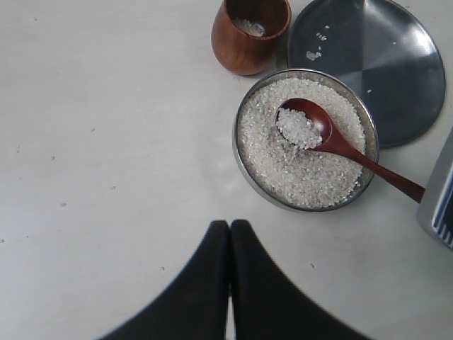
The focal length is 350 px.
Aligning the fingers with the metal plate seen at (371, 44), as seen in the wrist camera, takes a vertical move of 47 mm up.
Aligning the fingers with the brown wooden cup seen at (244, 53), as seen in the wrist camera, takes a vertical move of 45 mm up.
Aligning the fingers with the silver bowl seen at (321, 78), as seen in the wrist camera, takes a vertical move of 22 mm up.
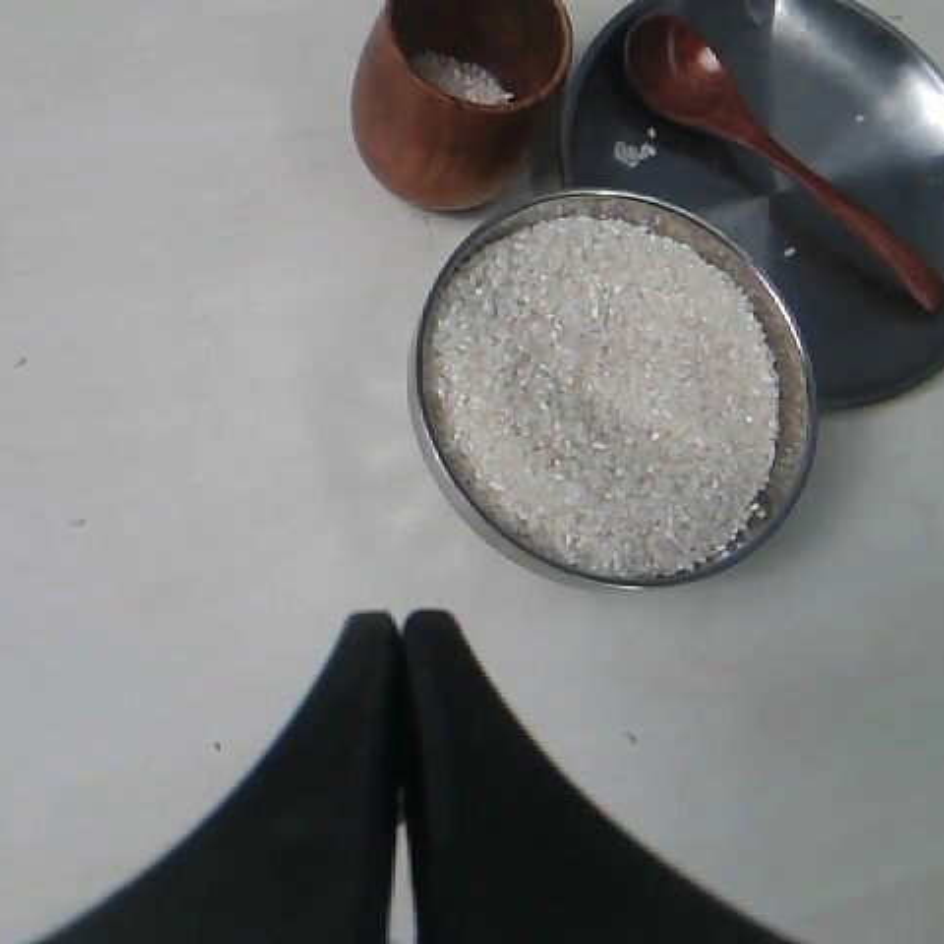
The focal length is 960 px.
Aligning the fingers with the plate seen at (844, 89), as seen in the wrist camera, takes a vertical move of 60 mm up.
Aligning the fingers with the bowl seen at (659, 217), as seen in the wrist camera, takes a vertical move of 21 mm up.
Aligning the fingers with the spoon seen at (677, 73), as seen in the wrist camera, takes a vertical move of 68 mm up.
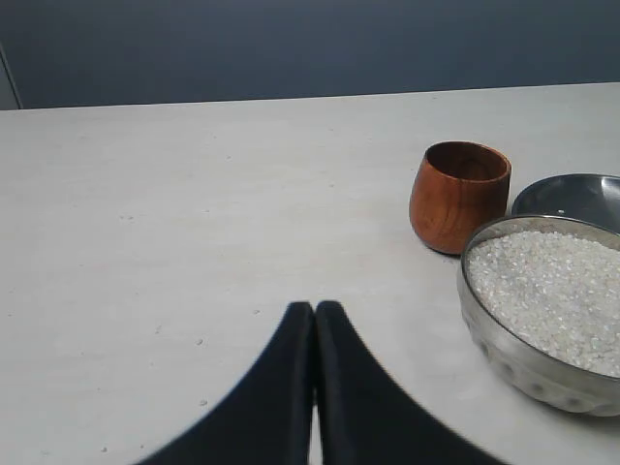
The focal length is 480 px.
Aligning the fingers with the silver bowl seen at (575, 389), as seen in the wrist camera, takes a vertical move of 96 mm down.
